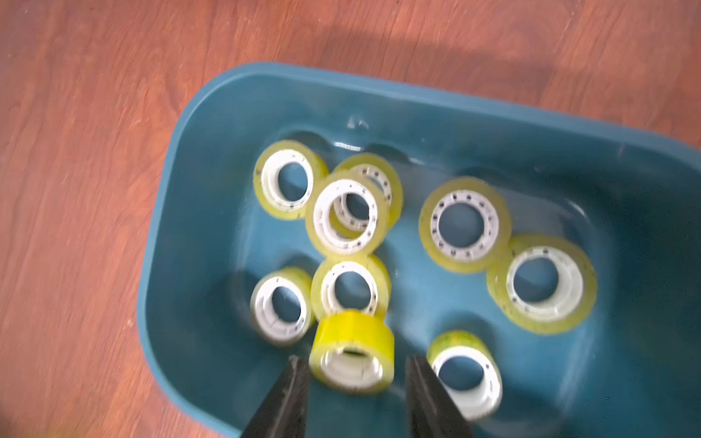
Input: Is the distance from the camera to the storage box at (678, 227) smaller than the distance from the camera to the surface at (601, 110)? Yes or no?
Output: Yes.
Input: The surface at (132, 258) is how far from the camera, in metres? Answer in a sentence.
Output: The surface at (132, 258) sits 0.237 metres from the camera.
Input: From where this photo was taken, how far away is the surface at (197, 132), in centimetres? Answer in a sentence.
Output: In this image, the depth of the surface at (197, 132) is roughly 15.1 centimetres.
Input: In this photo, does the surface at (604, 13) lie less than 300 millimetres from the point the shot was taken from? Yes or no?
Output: Yes.
